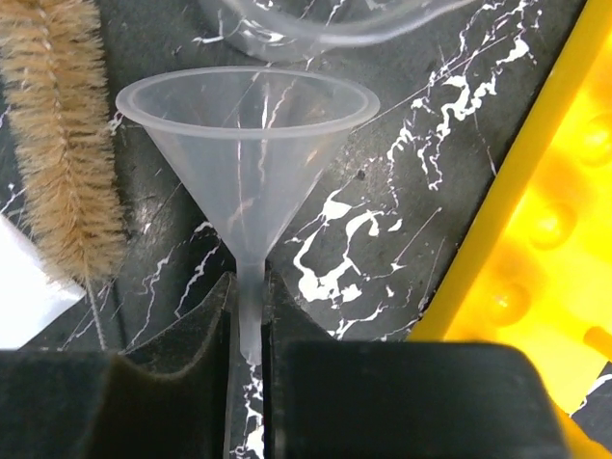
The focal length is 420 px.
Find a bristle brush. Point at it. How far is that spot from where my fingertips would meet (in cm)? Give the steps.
Where the fingertips would meet: pixel (250, 281), depth: about 14.9 cm
Bristle brush: pixel (42, 25), depth: about 10.7 cm
Ahead = object depth - fingertip depth = 10.7 - 14.9 = -4.2 cm
Right of the fingertips: about -5.1 cm
Down from the fingertips: about -7.1 cm
Straight-line distance = sqrt(ahead^2 + right^2 + down^2) = sqrt((-4.2)^2 + (-5.1)^2 + (-7.1)^2) = 9.7 cm
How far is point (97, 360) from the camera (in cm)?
3.4
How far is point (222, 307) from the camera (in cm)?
10.6
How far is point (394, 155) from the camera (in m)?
0.15
